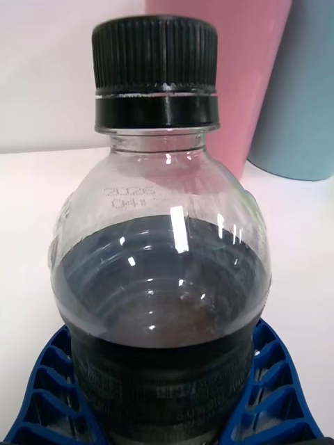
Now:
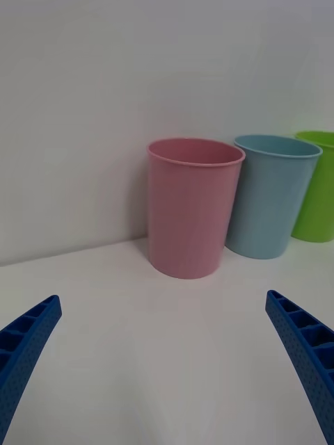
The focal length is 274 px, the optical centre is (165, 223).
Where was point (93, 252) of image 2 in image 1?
[75, 153]
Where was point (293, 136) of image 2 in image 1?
out of view
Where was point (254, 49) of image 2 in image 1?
out of view
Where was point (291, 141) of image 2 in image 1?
out of view
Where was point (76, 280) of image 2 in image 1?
[42, 178]
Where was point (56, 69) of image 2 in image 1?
out of view
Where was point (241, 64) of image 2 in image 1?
out of view
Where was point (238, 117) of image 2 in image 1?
out of view
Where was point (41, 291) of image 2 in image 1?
out of view
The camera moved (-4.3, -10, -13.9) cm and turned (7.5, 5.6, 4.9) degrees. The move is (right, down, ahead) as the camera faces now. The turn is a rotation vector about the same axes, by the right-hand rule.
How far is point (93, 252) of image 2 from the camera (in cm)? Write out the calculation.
In image 1: (75, 153)
Lens distortion: small
Corrected for the turn = (75, 153) rotated by (-7.5, -5.6, -4.9) degrees = (42, 197)
Shift in y = 197 - 252 = -55 px
Pixels from centre = 197 - 223 = -26 px
Depth = (focal length * move down - pixels from centre * move ahead) / shift = (274 * (-10) - (-26) * (-13.9)) / (-55) = (-2740 - 361.4) / (-55) = -3101.4 / (-55) = 56.4 cm
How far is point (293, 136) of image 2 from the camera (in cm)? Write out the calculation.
In image 1: out of view, so can't triangulate
Estimated depth ~ 65.2 cm
